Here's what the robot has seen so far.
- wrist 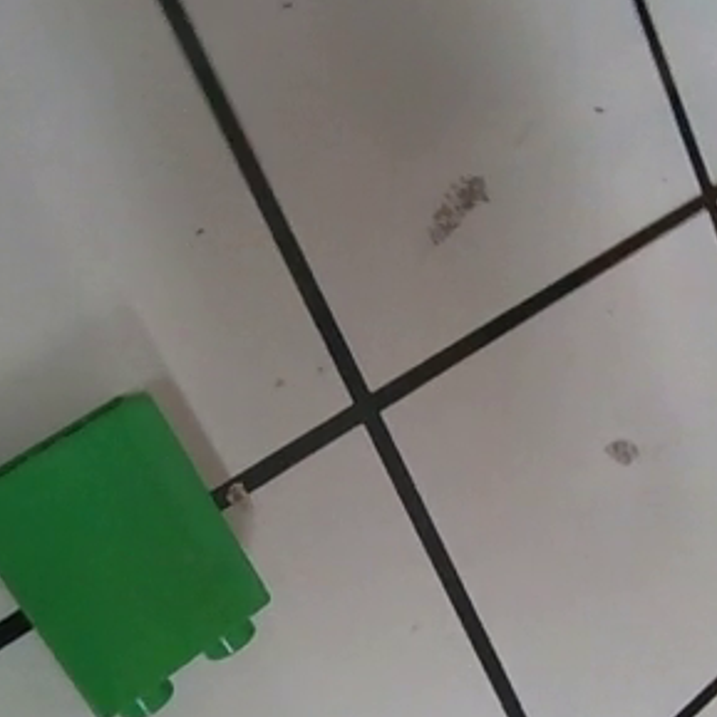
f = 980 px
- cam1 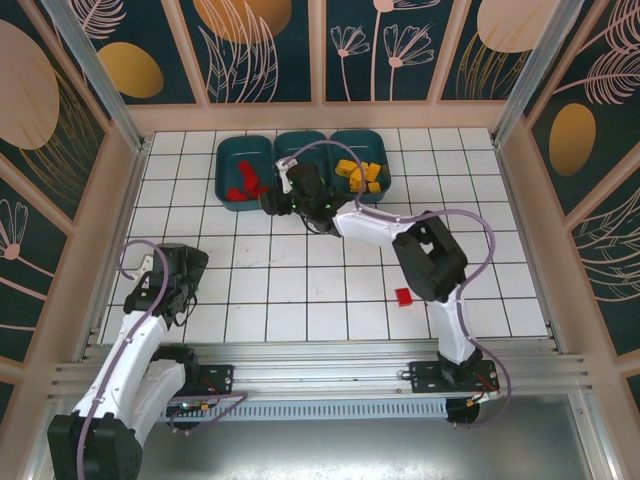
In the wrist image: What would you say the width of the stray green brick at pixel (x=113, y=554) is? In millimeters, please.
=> 31
